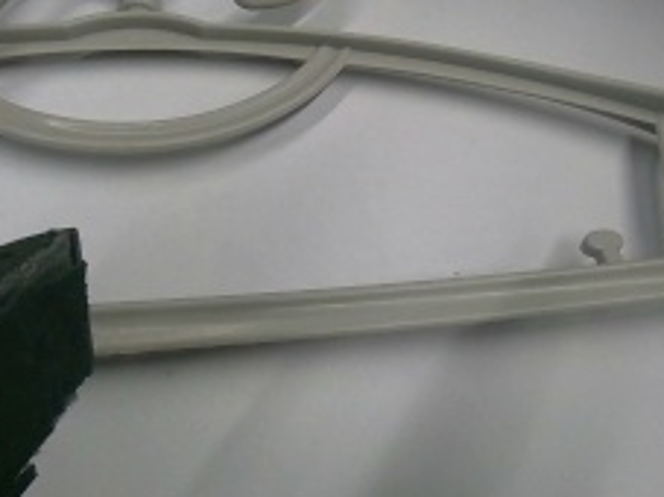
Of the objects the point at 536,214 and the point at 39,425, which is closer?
the point at 39,425

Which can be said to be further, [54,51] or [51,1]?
[51,1]

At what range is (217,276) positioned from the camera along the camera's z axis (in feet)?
0.513

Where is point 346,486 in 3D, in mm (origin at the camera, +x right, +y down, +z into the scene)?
(3, 49, 133)

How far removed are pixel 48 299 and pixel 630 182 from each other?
16.5cm

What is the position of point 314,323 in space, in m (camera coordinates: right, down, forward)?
(-0.004, 0.016, 0.143)

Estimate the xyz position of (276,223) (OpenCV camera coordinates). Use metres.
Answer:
(-0.014, -0.007, 0.166)

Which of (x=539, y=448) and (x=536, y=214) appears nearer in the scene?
(x=539, y=448)

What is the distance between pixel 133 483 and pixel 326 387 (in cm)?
4.4

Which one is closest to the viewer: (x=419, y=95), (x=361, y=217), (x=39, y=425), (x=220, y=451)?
(x=39, y=425)

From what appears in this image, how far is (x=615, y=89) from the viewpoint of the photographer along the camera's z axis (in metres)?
0.187

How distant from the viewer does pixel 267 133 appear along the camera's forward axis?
183 millimetres

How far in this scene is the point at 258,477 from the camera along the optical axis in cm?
13.2

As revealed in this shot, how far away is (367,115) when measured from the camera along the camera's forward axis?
19.0cm

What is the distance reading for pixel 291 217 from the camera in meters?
0.168

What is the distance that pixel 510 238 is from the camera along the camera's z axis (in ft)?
0.560

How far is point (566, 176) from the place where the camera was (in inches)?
7.27

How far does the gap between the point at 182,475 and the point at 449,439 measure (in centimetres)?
5.6

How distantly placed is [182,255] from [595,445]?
10.5 cm

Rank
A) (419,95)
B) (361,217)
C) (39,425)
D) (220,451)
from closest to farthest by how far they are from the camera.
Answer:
(39,425) → (220,451) → (361,217) → (419,95)

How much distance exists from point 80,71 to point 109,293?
76 mm

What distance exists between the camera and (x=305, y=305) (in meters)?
0.145

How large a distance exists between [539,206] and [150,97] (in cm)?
11.7
